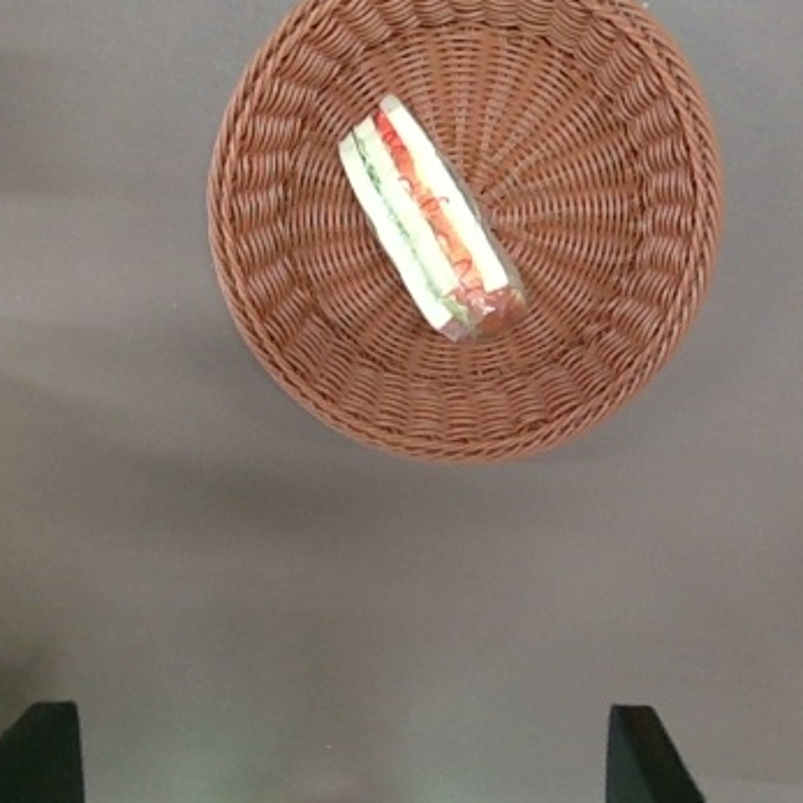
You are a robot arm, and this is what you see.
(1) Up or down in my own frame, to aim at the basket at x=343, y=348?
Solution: up
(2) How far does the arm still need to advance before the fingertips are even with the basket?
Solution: 0.427 m
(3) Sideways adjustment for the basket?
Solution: 0.033 m left
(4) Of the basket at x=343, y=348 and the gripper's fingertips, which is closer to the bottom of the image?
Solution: the gripper's fingertips
